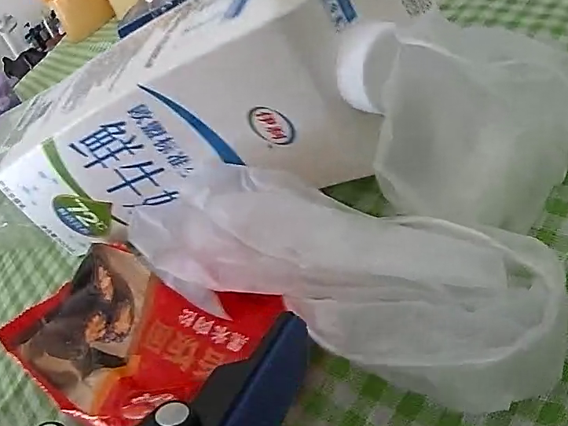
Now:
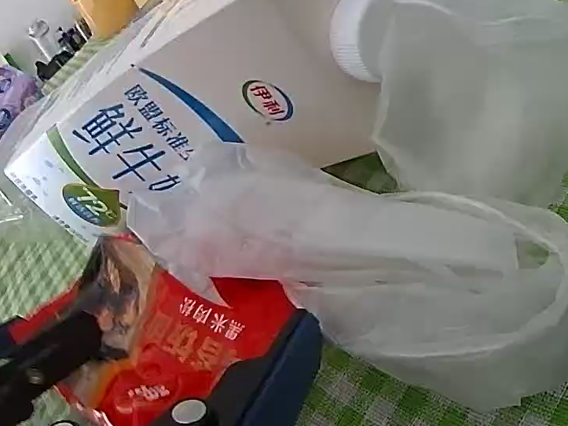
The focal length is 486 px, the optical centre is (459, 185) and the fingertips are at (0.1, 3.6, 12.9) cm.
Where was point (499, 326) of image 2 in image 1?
[493, 341]
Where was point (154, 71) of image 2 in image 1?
[161, 93]
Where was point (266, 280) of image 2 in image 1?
[269, 294]
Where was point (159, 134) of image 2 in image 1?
[159, 152]
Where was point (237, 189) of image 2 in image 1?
[245, 210]
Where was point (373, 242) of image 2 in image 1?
[378, 263]
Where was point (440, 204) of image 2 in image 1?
[438, 230]
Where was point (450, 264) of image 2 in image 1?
[447, 284]
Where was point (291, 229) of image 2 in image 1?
[299, 249]
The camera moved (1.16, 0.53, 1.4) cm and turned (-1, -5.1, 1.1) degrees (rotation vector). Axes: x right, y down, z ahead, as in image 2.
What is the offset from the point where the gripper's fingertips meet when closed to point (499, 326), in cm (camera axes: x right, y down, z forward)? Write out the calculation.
Same point in image 1: (493, 341)
Lens distortion: small
Corrected for the turn = (493, 341) rotated by (1, 5.1, -1.1) degrees = (539, 332)
Disparity in x = 539 - 499 = 40 px
Pixels from centre = 539 - 459 = 80 px
Depth = (focal length * move right - pixels from centre * move ahead) / disparity = (486 * 1.16 - 80 * 1.4) / 40 = (563.76 - 112) / 40 = 451.76 / 40 = 11.3 cm
Right of the camera = (x - centre x) * depth / focal length = (499 - 459) * 11.3 / 486 = 0.9 cm
Down from the camera = (y - centre y) * depth / focal length = (326 - 185) * 11.3 / 486 = 3.3 cm
Offset = (right, down, depth) - fingertips = (0.9, 3.3, 11.3) - (0.1, 3.6, 12.9) = (0.8, -0.3, -1.6) cm
Would closing now pinch that exact spot? yes
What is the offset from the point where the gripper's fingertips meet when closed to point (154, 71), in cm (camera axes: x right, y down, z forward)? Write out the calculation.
Same point in image 1: (161, 93)
Lens distortion: too large to triangulate
Estimated depth ≈ 13.3 cm
Right of the camera ≈ -10.0 cm
Down from the camera ≈ -3.7 cm
Offset = (right, down, depth) - fingertips = (-10.0, -3.7, 13.3) - (0.1, 3.6, 12.9) = (-10.1, -7.3, 0.4) cm
Would closing now pinch that exact spot? no
